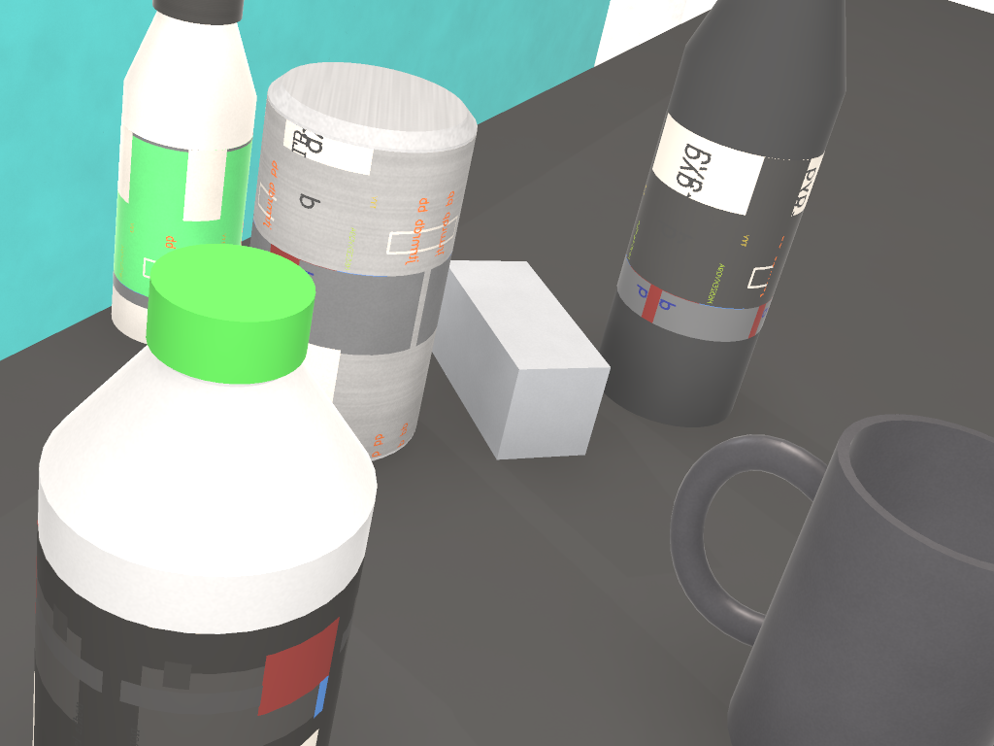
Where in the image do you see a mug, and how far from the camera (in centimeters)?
[861, 589], 29.9 centimeters

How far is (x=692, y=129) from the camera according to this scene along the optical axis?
1.451ft

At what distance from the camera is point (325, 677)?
10.19 inches

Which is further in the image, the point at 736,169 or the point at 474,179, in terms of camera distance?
the point at 474,179

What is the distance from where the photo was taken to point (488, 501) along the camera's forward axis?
0.424 m

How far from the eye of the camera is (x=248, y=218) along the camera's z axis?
40.17 inches

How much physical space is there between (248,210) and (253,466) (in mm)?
819

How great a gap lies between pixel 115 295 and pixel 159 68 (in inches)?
3.69

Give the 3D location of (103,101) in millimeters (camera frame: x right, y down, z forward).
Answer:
(-254, -175, 801)

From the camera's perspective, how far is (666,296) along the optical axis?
469 millimetres

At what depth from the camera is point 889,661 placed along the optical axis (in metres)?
0.300

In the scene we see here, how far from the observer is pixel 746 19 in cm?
42.4

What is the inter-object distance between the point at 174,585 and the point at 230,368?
4.0 cm

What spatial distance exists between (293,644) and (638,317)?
26.7cm

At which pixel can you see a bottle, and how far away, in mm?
(202, 525), 223 mm

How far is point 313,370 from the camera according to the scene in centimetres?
39.9

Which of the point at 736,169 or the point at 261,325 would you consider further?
the point at 736,169

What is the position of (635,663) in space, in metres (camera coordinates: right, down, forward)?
(0.041, 0.087, 0.370)

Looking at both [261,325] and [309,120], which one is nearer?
[261,325]
